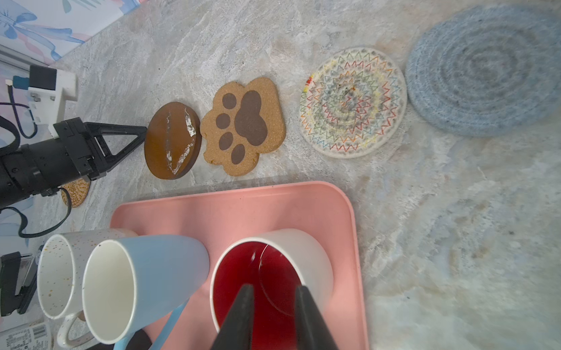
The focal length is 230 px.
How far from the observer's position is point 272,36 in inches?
11.36

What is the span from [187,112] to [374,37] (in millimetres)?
254

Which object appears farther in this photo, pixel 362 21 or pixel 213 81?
pixel 213 81

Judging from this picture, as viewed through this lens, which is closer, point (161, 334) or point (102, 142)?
point (161, 334)

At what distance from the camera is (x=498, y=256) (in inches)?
7.00

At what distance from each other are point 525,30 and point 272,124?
0.747 ft

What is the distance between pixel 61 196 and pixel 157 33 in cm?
37.3

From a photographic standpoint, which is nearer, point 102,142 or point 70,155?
point 70,155

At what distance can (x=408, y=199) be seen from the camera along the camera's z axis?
206 millimetres

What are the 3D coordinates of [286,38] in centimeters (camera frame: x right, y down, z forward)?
(0.7, -16.0, 27.9)

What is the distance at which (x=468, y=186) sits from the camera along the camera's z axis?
18.9 centimetres

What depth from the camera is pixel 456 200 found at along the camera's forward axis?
191 mm

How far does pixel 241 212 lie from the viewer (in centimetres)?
27.6

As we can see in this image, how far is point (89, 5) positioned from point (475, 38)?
2.083 feet

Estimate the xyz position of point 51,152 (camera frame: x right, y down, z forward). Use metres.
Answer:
(-0.287, -0.026, 0.276)

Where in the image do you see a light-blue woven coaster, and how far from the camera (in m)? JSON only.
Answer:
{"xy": [488, 69], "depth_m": 0.186}

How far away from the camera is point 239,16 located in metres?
0.317

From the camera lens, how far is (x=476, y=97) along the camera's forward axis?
188 mm
